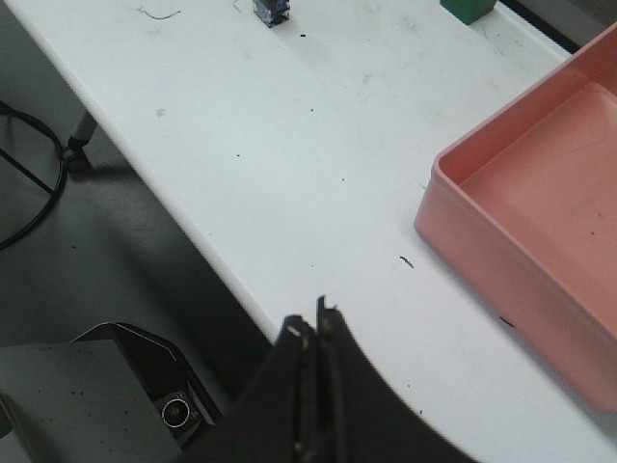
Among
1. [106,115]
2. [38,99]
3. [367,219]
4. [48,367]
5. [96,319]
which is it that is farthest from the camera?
[38,99]

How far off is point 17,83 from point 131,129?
1.128 meters

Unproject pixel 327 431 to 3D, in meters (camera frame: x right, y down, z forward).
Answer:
(0.004, 0.038, 0.086)

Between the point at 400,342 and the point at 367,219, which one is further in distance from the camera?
the point at 367,219

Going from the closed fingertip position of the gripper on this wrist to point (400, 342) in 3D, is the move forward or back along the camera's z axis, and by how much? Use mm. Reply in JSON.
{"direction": "forward", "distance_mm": 282}

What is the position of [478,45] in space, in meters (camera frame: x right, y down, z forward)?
(0.202, -0.204, 0.559)

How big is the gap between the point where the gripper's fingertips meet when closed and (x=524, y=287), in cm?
28.9

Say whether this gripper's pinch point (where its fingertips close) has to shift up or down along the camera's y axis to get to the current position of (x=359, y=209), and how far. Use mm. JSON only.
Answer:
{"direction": "up", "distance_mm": 42}

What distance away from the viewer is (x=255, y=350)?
1078 millimetres

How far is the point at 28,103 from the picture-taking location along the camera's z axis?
1.324 meters

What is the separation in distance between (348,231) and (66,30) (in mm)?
380

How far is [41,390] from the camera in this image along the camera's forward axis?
601 millimetres

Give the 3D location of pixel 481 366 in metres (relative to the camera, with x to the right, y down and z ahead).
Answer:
(0.145, 0.120, 0.393)

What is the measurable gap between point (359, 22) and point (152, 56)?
0.240 meters

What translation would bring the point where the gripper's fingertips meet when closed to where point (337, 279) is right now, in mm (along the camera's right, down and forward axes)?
(26, 20, 303)

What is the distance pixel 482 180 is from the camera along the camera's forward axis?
470mm

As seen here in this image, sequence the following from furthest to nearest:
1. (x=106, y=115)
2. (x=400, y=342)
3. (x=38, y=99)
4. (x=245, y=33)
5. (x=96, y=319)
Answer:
1. (x=38, y=99)
2. (x=96, y=319)
3. (x=245, y=33)
4. (x=106, y=115)
5. (x=400, y=342)

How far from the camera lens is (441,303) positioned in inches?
16.36

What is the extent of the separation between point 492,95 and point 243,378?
79.1 cm

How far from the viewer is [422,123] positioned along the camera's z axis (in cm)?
50.4

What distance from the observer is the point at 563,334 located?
35.3 cm

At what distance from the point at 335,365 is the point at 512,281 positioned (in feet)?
1.042

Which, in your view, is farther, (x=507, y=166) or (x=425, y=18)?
(x=425, y=18)

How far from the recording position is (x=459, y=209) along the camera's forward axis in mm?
361

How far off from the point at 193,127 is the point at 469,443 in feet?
1.225

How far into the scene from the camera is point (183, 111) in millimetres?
488

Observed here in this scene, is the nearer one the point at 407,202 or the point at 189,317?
the point at 407,202
